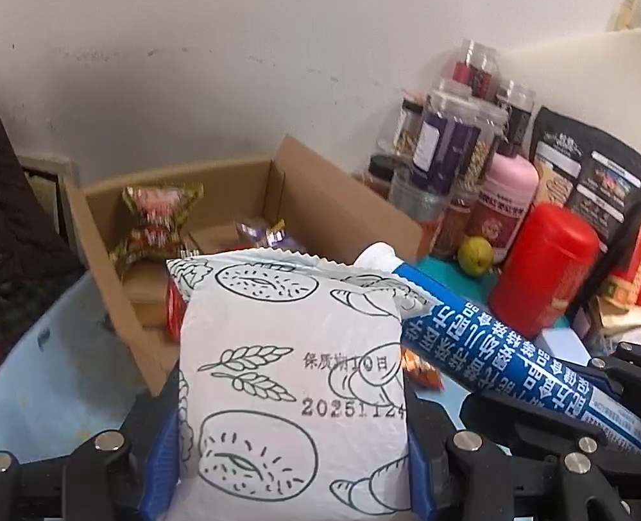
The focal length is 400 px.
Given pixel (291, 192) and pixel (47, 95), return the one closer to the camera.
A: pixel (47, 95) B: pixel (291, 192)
B
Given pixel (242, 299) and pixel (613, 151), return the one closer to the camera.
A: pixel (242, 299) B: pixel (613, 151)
A
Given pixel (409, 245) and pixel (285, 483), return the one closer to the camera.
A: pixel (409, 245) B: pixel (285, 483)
B
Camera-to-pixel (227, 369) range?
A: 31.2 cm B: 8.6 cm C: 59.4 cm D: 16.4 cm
B
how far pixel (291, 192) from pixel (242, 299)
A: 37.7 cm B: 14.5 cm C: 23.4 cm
A
